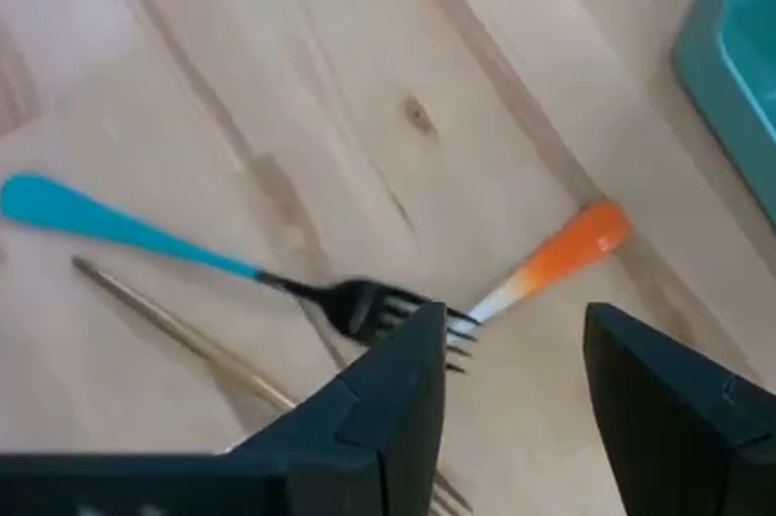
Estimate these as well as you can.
gripper right or left of the orange fork at column 535, row 279? Answer: left
If you use the teal fork at column 195, row 254 as a reference, is the orange fork at column 535, row 279 on the left or the right in the photo? Answer: right
